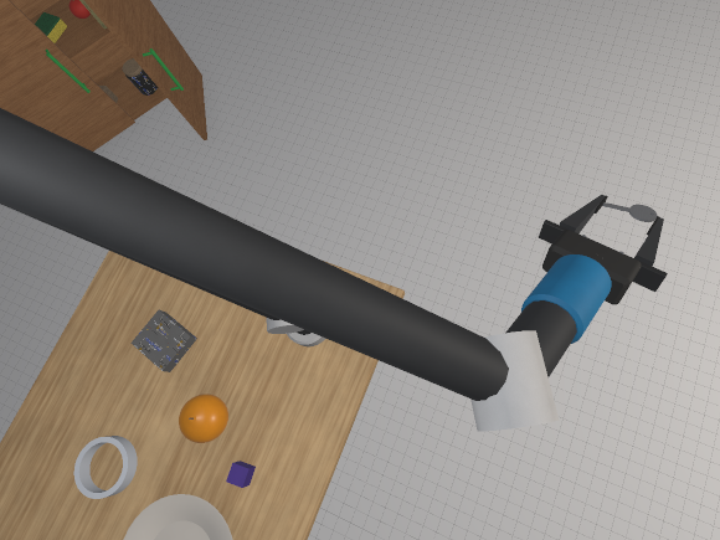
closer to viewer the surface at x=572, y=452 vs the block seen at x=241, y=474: The block seen at x=241, y=474.
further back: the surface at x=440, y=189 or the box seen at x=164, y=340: The surface at x=440, y=189.
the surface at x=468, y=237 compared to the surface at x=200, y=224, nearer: The surface at x=200, y=224.
